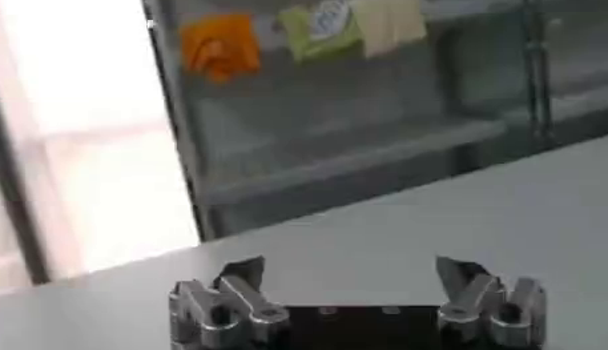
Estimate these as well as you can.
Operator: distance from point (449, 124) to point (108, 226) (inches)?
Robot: 51.2
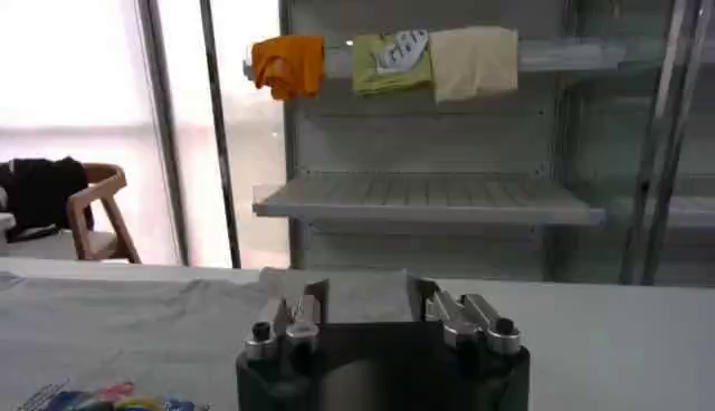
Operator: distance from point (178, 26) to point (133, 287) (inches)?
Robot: 59.2
